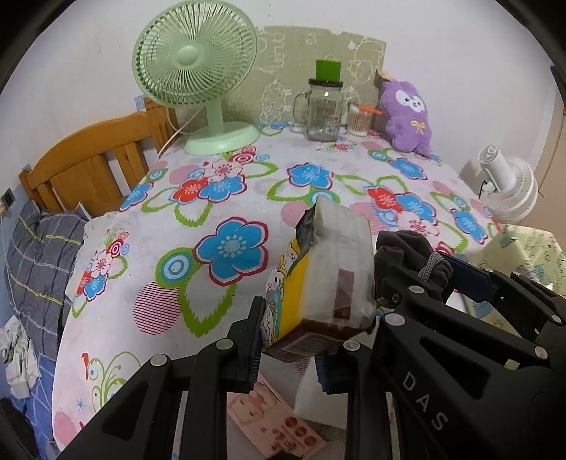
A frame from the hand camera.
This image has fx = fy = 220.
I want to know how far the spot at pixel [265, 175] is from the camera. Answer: 32.9 cm
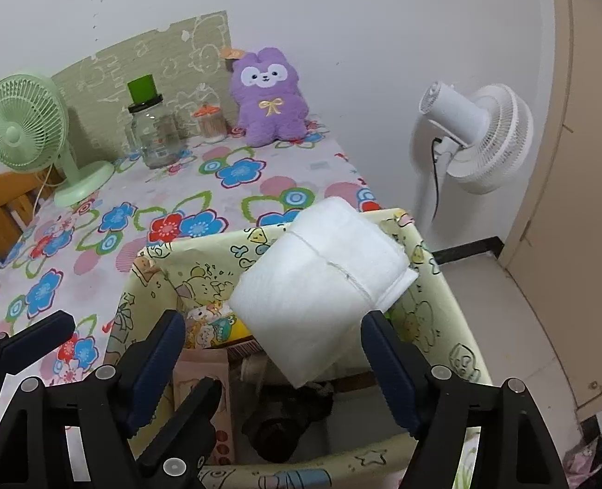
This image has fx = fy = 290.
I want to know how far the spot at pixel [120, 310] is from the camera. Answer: 14.3 cm
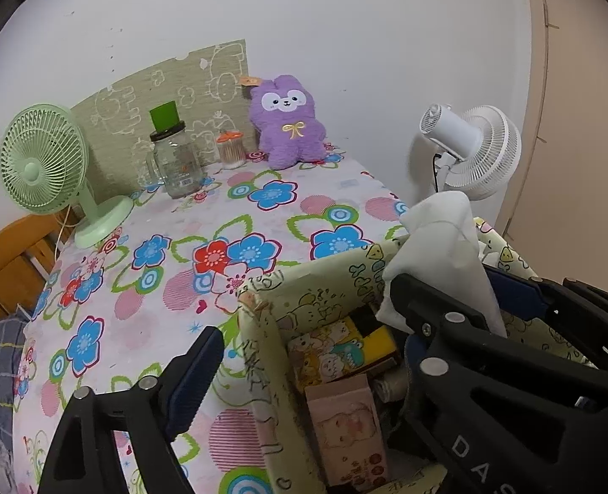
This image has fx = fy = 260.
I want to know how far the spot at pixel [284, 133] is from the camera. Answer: 46.1 cm
